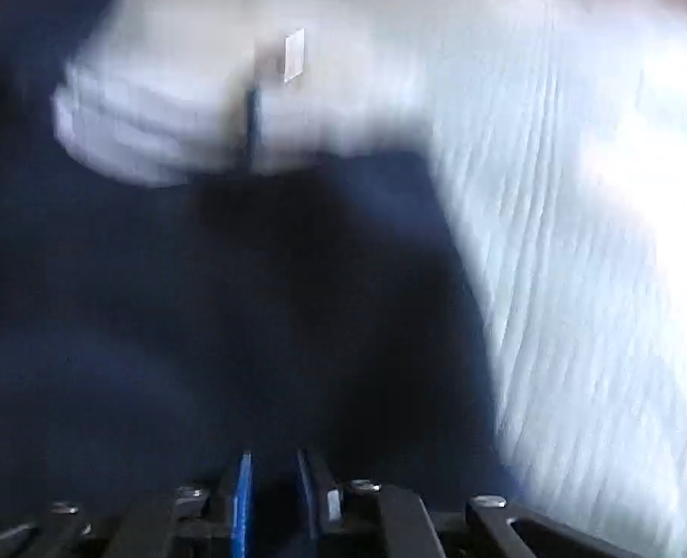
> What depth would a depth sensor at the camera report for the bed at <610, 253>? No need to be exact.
33 centimetres.
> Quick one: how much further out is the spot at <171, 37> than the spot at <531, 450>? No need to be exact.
17 centimetres.
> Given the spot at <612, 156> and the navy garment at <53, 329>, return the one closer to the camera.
The navy garment at <53, 329>.
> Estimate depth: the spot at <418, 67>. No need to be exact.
43 centimetres.
